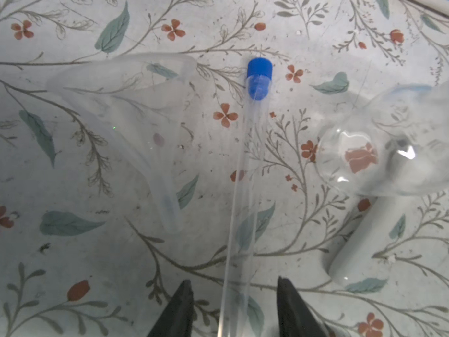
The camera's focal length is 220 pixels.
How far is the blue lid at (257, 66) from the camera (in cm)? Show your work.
Real size ≈ 1.4 cm
Edges: (247, 66), (272, 68)
Size in the image = sqrt((272 - 247)^2 + (68 - 66)^2) = 25 px
Distance from the camera = focal length * real size / size in the image = 220 * 1.4 / 25 = 12.3 cm
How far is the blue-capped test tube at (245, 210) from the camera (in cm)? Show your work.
Real size ≈ 1.5 cm
Edges: (232, 209), (257, 211)
Size in the image = sqrt((257 - 232)^2 + (211 - 209)^2) = 25 px
Distance from the camera = focal length * real size / size in the image = 220 * 1.5 / 25 = 13.2 cm
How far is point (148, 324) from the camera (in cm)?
11.5
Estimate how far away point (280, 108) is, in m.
0.14
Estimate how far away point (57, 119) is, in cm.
12.4
